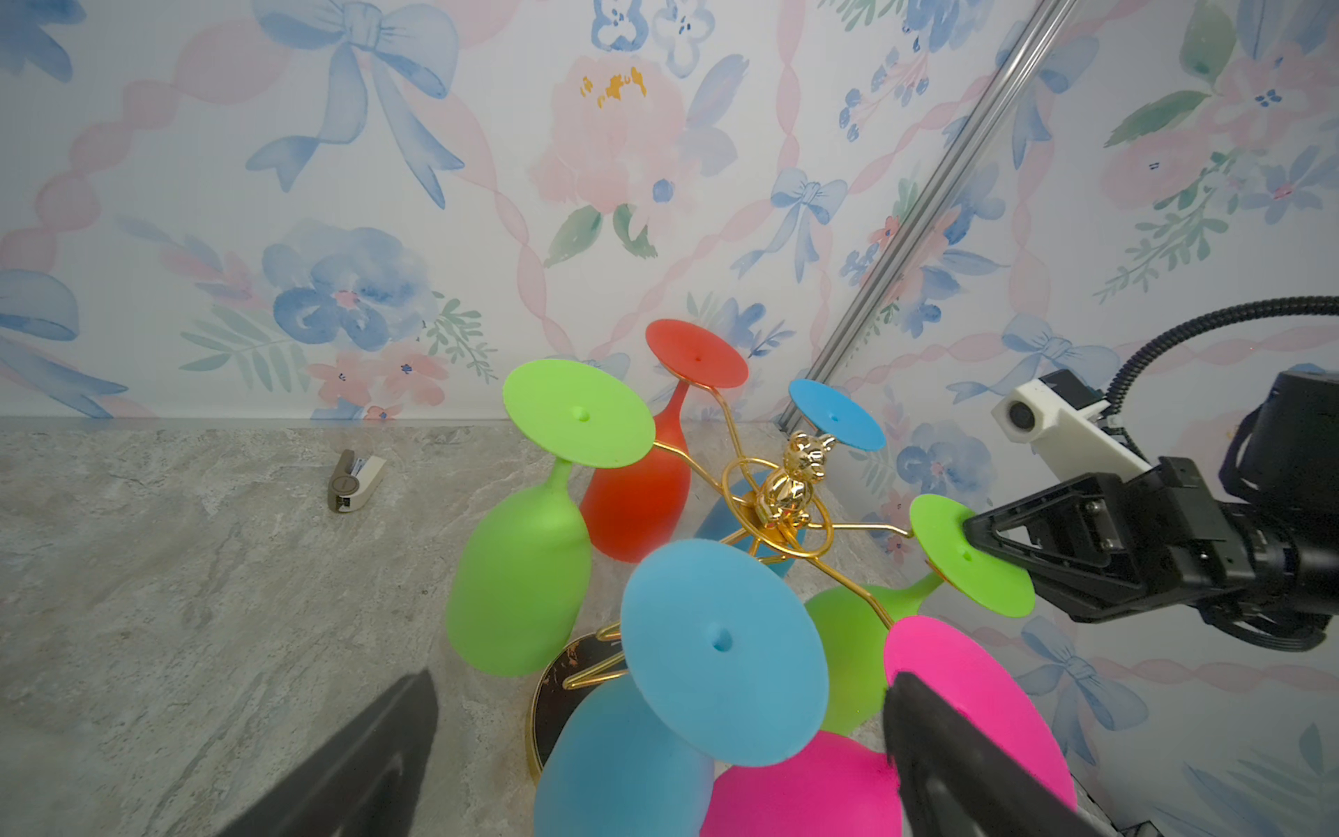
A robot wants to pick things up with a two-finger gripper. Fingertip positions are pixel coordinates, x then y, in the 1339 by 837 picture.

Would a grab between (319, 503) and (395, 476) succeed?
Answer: Yes

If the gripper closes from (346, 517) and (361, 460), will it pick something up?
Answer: Yes

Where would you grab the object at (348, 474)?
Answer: [[321, 481], [385, 494]]

